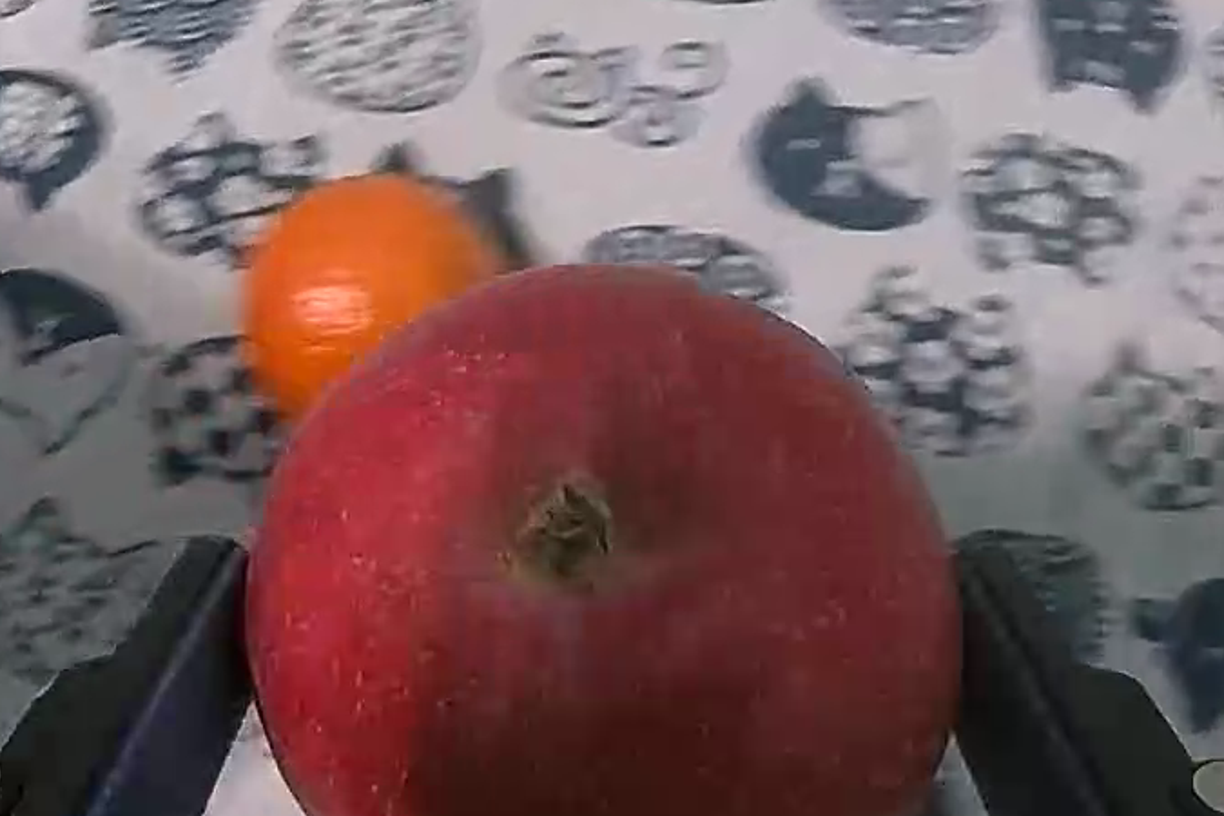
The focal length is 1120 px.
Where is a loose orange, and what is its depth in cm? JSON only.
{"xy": [361, 292], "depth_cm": 17.8}
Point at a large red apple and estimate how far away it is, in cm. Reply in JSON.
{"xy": [606, 610], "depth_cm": 8.0}
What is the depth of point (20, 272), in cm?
21.8
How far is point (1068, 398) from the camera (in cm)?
21.3
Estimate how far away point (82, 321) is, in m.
0.216
